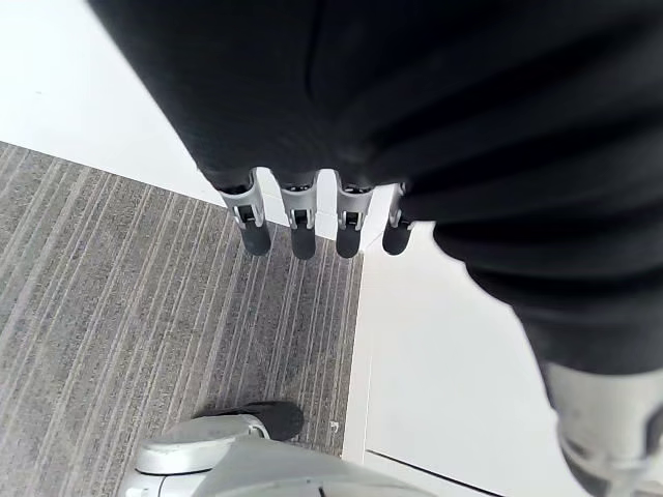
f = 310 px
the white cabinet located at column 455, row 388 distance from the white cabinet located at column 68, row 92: 68 centimetres
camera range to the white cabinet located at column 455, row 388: 36 centimetres
